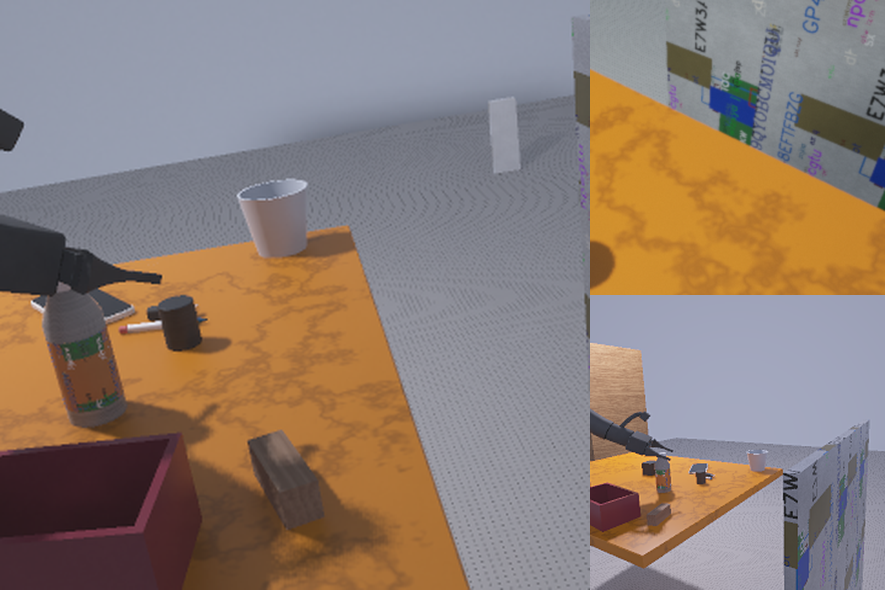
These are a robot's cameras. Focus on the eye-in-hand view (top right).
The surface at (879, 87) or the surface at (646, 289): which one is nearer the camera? Pretty sure it's the surface at (646, 289).
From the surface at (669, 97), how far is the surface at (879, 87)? Around 16.5 in.
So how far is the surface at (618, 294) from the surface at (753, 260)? 3.6 in
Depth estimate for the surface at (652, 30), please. The camera is 78.1 in from the surface at (652, 30).
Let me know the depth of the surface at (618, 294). Roughly 10.6 in from the viewpoint.
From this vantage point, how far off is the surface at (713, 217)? That's 12.7 in.
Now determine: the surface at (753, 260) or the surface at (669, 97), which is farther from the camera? The surface at (669, 97) is further away.
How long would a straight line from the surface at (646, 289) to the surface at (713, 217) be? That's roughly 2.9 in.
